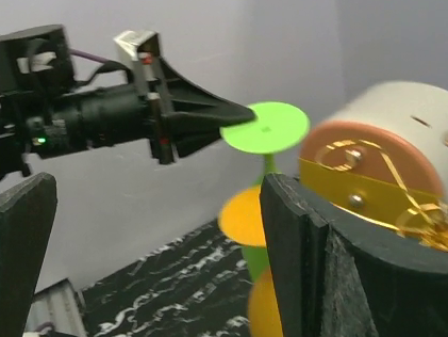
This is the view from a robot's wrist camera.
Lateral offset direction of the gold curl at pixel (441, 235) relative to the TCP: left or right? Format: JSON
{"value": "right"}
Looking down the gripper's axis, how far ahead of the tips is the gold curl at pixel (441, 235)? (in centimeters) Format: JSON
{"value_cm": 4.2}
